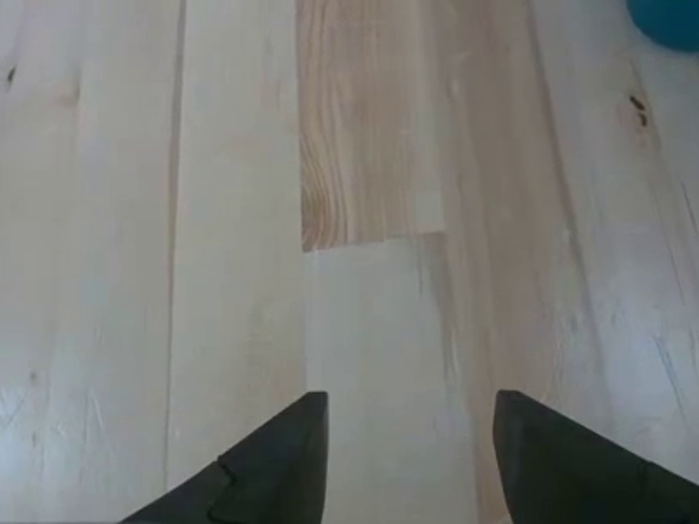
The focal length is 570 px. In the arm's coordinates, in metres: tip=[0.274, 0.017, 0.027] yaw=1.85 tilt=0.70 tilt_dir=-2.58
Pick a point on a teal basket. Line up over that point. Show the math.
Teal basket: pixel (691, 25)
Going straight down, the gripper lands at: (438, 436)
Gap right in the picture ≈ 0.075 m
Gap up in the picture ≈ 0.108 m
Picture right, in the arm's axes = (cos(yaw), sin(yaw)) = (cos(1.85), sin(1.85)) = (-0.276, 0.961)
Picture up, in the arm's axes = (-sin(yaw), cos(yaw)) = (-0.961, -0.276)
Move = gap right * picture right + gap up * picture up = 0.075 * (-0.276, 0.961) + 0.108 * (-0.961, -0.276) = (-0.124, 0.042) m
Goal = tip + move = (0.274, 0.017) + (-0.124, 0.042) = (0.150, 0.059) m
Distance to move = sqrt((-0.124)^2 + 0.042^2) = 0.131 m
Lined up to begin with (within 0.02 m)? 0.131 >= 0.02, so no
